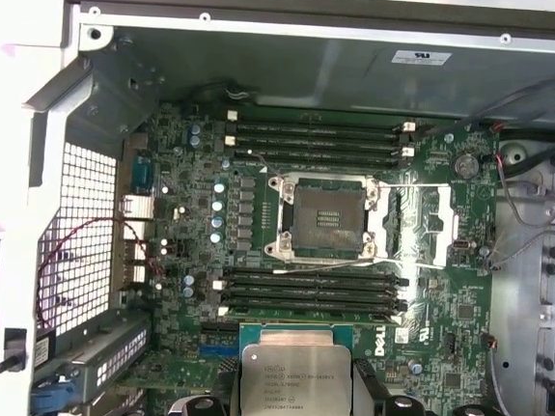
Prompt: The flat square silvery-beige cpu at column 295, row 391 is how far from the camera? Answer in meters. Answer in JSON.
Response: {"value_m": 0.141}

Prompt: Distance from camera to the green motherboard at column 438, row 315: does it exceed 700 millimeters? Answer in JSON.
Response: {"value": false}

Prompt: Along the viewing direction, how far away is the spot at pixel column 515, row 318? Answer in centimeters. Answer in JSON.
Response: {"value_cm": 33.4}

